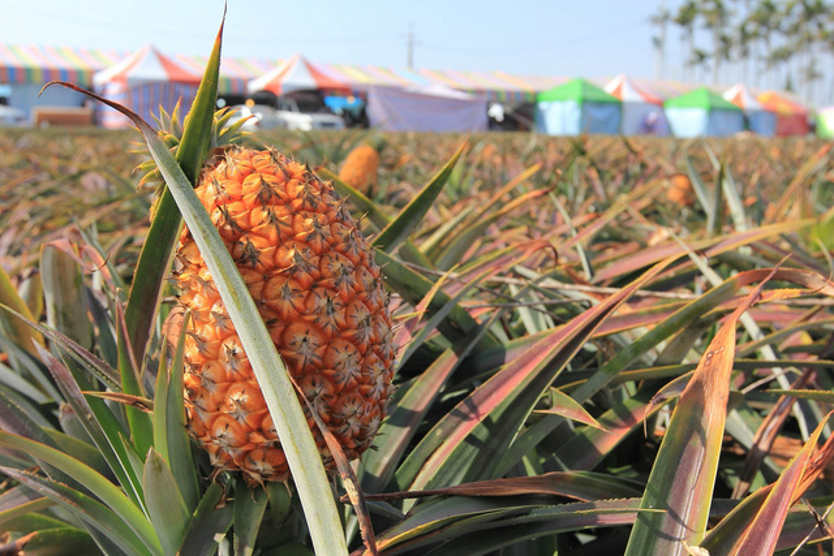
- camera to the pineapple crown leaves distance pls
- 53.3 cm
